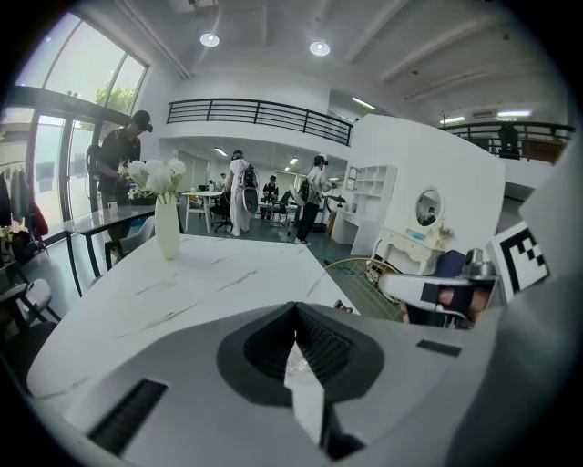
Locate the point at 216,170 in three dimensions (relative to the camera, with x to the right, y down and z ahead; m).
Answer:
(-3.803, -3.259, 6.003)

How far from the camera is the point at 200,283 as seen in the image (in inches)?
11.96

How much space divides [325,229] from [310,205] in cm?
146.3

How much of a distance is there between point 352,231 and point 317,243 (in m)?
0.922

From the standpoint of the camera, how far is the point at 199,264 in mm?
375

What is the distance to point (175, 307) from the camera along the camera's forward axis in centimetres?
21.3

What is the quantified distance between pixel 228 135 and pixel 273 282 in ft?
14.793

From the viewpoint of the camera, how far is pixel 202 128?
3034 millimetres

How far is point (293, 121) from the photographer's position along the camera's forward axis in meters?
3.452

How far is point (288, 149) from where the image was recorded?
13.098ft

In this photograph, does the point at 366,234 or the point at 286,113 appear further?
the point at 286,113

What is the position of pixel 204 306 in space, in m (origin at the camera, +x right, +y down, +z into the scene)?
(-0.185, 0.152, 0.242)

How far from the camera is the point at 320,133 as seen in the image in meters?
3.683

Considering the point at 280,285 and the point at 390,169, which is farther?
the point at 390,169

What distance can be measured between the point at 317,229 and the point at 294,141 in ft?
8.591

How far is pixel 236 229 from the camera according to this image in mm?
2485

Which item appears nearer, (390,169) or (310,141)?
(390,169)

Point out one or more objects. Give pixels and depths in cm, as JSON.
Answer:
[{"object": "vase", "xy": [166, 227], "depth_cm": 30.9}]
